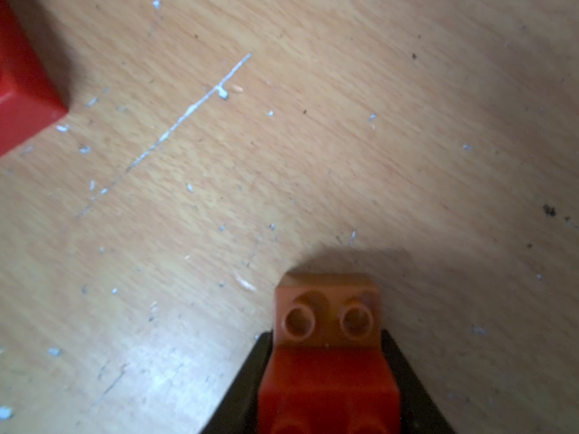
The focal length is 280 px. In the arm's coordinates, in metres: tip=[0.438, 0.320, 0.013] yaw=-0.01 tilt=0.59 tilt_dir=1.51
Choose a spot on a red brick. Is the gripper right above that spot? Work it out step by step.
Red brick: pixel (328, 389)
Where the gripper would land: (319, 346)
Error right in the picture ≈ 0.002 m
Error up in the picture ≈ 0.003 m
Picture right, in the arm's axes = (cos(yaw), sin(yaw)) = (cos(-0.01), sin(-0.01)) = (1.000, -0.010)
Picture up, in the arm's axes = (-sin(yaw), cos(yaw)) = (0.010, 1.000)
Move = error right × picture right + error up × picture up = 0.002 × (1.000, -0.010) + 0.003 × (0.010, 1.000) = (0.002, 0.003) m
Goal = tip + move = (0.438, 0.320) + (0.002, 0.003) = (0.440, 0.323) m
Length of the move = √(0.002² + 0.003²) = 0.004 m
Lined up (within 0.02 m)? 0.004 < 0.02, so yes
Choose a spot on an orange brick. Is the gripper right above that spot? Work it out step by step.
Orange brick: pixel (326, 312)
Where the gripper would land: (319, 346)
Error right in the picture ≈ 0.002 m
Error up in the picture ≈ 0.014 m
Picture right, in the arm's axes = (cos(yaw), sin(yaw)) = (cos(-0.01), sin(-0.01)) = (1.000, -0.010)
Picture up, in the arm's axes = (-sin(yaw), cos(yaw)) = (0.010, 1.000)
Move = error right × picture right + error up × picture up = 0.002 × (1.000, -0.010) + 0.014 × (0.010, 1.000) = (0.002, 0.014) m
Goal = tip + move = (0.438, 0.320) + (0.002, 0.014) = (0.440, 0.334) m
Length of the move = √(0.002² + 0.014²) = 0.014 m
Lined up (within 0.02 m)? 0.014 < 0.02, so yes
